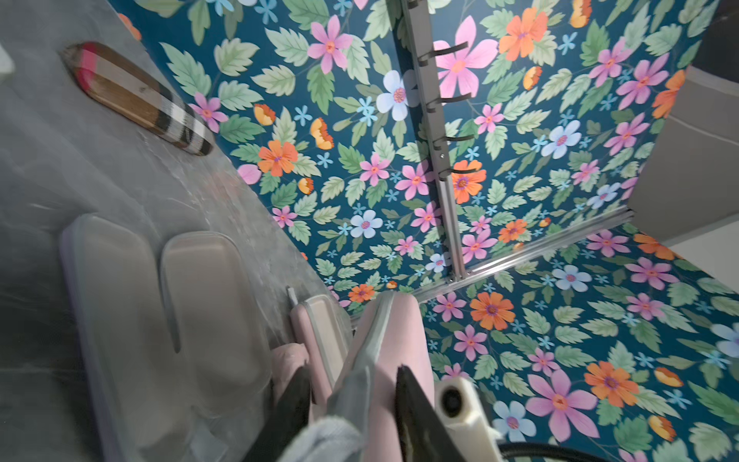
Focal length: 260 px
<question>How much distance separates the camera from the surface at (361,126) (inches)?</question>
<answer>20.1in</answer>
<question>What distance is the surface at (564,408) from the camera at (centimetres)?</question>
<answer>60.2cm</answer>
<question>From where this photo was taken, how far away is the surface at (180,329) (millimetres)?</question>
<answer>257mm</answer>
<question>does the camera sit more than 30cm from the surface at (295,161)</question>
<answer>yes</answer>
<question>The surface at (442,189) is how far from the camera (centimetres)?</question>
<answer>60.6cm</answer>
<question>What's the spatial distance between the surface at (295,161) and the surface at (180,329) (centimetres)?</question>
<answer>35.8cm</answer>
